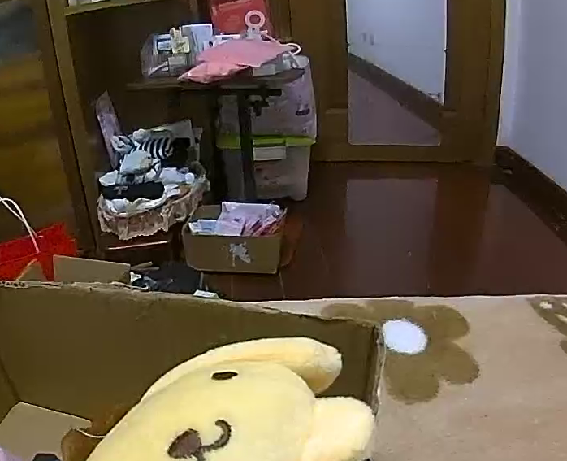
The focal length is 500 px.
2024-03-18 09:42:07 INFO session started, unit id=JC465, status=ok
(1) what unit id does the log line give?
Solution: JC465
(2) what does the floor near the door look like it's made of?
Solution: dark, shiny wood
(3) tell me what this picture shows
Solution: a yellow plush toy with floppy ears sits by an open box in the foreground, with a flower-patterned tan surface, a cluttered small table and a wooden door behind it.
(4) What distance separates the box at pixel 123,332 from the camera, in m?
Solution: 0.24 m
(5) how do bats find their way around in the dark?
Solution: many bats make high-pitched calls and listen for the echoes.
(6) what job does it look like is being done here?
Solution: it looks like a soft toy is being put into or taken out of a box, though one photo can't show which.
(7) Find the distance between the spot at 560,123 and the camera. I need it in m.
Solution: 1.59 m
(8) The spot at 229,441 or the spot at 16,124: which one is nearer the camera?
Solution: the spot at 229,441
